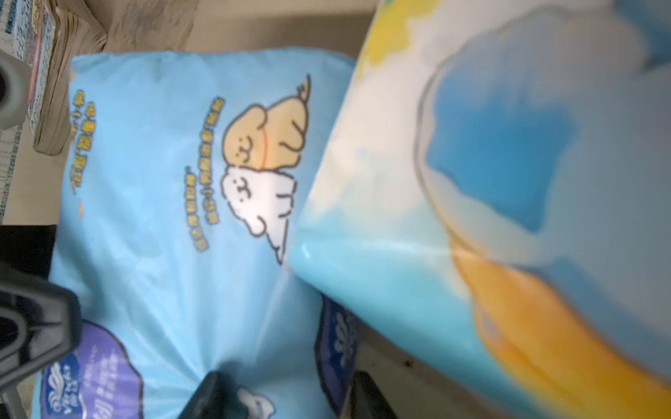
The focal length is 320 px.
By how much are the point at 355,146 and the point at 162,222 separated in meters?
0.061

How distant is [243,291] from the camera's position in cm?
7.8

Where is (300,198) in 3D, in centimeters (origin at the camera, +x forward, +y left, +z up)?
(7.4, 0.9, 0.2)

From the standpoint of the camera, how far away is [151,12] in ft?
0.720

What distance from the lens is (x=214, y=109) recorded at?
0.083 m

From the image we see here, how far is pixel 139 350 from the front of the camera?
90mm

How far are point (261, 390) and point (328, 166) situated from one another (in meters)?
0.054

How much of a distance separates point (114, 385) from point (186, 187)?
65 millimetres

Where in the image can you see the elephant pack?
(554,175)

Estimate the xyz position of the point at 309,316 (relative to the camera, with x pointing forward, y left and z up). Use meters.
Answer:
(0.078, 0.007, -0.024)

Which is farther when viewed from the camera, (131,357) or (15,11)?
(15,11)

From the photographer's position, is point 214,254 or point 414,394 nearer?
point 214,254

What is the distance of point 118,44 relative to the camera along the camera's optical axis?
0.243 m

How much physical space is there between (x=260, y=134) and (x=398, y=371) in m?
0.086

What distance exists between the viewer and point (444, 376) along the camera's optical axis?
10.6cm

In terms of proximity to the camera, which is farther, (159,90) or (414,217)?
(159,90)

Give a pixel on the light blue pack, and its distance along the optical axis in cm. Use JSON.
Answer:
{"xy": [183, 226], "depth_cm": 8.5}

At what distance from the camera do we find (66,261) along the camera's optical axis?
10.2 cm

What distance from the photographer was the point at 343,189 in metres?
0.063
